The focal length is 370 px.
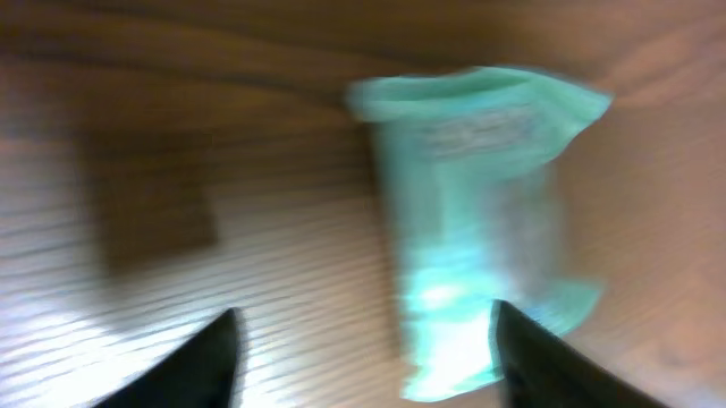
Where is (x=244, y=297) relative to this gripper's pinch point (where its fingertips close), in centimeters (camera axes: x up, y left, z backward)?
(0.2, 3.9, -3.2)

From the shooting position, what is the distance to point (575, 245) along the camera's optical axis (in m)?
0.208

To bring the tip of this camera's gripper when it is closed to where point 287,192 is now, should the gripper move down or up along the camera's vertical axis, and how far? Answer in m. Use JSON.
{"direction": "up", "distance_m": 0.038}

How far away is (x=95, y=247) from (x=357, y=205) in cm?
8.5

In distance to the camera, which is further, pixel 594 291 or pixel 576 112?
pixel 594 291

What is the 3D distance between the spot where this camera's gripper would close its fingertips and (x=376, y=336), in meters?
0.063

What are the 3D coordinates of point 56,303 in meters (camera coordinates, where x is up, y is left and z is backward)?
(-0.028, 0.086, -0.103)

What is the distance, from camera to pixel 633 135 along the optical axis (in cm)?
22.0

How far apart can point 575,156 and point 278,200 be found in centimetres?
16.2

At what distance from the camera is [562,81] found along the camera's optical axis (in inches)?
7.25

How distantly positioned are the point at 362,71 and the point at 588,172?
0.483 ft

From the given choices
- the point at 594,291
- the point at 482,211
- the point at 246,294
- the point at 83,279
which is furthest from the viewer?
the point at 594,291

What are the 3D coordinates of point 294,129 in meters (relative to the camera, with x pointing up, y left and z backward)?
(0.025, 0.022, -0.127)

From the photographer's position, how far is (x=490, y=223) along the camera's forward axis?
0.573 ft

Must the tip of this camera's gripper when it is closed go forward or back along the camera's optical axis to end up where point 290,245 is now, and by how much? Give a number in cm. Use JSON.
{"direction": "forward", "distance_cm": 3.7}

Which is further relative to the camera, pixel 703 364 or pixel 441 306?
pixel 703 364

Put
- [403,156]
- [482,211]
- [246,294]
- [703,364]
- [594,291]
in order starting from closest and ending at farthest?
[246,294]
[403,156]
[482,211]
[594,291]
[703,364]

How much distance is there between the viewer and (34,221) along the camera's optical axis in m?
0.098

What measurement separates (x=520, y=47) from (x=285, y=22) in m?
0.110

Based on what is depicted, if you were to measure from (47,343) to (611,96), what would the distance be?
27.0 cm

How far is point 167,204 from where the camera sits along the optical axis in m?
0.112

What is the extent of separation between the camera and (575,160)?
7.78 inches

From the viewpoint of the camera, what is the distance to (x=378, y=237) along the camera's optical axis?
0.148 m

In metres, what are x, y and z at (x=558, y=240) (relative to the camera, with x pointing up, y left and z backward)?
(-0.021, -0.109, -0.200)

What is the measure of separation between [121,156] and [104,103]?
0.015m

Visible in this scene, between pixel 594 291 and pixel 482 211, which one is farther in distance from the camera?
pixel 594 291

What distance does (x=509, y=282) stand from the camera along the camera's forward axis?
186 mm
